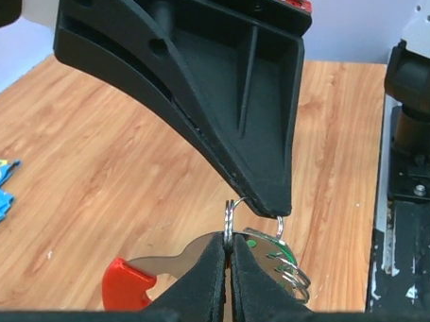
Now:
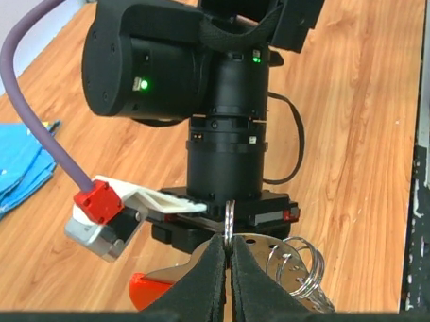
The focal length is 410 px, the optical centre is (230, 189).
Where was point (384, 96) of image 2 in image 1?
[346, 179]
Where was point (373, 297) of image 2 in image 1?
out of view
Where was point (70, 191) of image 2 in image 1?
[23, 236]
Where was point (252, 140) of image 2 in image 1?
moved
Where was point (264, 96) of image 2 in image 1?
moved
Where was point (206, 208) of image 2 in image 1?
hidden
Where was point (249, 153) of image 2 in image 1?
moved
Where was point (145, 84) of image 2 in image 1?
moved
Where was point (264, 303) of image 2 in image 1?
on the gripper
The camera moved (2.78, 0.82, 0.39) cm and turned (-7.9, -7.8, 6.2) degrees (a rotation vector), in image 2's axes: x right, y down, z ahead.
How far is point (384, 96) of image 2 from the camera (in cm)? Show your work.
Match in image 1: (346, 179)
Lens distortion: small
Without the rotation = (346, 179) rotated by (7.9, 7.8, -6.2) degrees = (406, 103)
Disparity in x = 406 - 384 = 22 px
Pixels from centre = 406 - 230 = 176 px
Depth = (focal length * move right - pixels from centre * move ahead) / disparity = (410 * 2.78 - 176 * 0.39) / 22 = (1139.8 - 68.64) / 22 = 1071.16 / 22 = 48.7 cm
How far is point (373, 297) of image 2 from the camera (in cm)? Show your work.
Match in image 1: out of view, so can't triangulate
Depth ≈ 34.3 cm
